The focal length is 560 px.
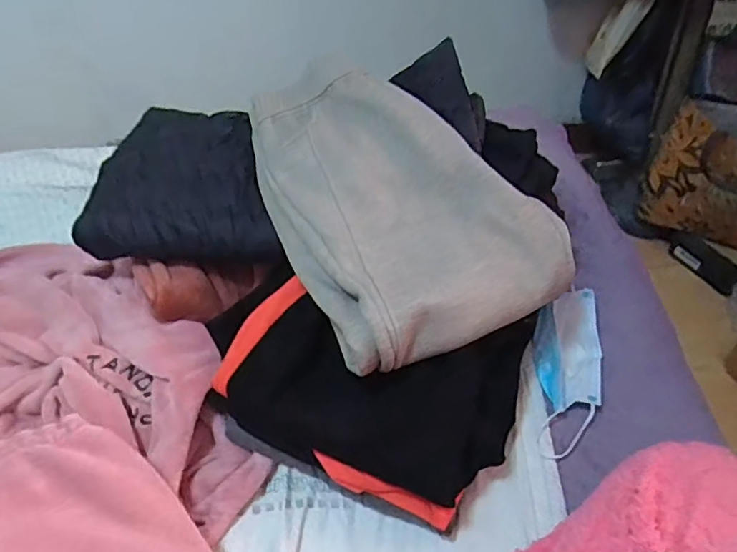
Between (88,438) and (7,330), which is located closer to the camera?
(88,438)

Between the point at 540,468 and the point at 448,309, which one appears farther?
the point at 540,468

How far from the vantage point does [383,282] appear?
0.571 metres

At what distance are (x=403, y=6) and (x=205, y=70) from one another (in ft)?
2.086

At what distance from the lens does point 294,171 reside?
65.3 cm

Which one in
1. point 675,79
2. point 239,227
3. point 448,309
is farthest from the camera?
point 675,79

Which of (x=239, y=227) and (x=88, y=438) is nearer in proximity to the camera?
(x=88, y=438)

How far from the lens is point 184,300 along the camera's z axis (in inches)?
26.61

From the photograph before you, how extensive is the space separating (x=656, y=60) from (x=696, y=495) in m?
1.207

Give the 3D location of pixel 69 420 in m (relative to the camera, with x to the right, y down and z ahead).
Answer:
(-0.319, 0.153, 0.598)

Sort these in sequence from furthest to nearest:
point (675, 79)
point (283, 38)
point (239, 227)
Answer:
point (283, 38) > point (675, 79) > point (239, 227)

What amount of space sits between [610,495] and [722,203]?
38.26 inches

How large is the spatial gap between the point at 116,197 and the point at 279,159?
0.221m

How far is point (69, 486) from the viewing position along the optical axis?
550 millimetres

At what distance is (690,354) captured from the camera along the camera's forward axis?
1382mm

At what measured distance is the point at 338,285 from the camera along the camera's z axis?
0.584 metres

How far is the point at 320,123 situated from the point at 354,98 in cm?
5.7

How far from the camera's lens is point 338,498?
0.631 metres

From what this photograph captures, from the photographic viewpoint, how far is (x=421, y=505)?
1.861 feet

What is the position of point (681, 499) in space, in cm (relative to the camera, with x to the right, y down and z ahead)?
(26.4, 18.8, 47.3)

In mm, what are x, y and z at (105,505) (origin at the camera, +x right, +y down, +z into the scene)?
(-254, 221, 541)

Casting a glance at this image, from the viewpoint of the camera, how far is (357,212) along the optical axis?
62.5 cm

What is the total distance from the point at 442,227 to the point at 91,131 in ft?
5.268
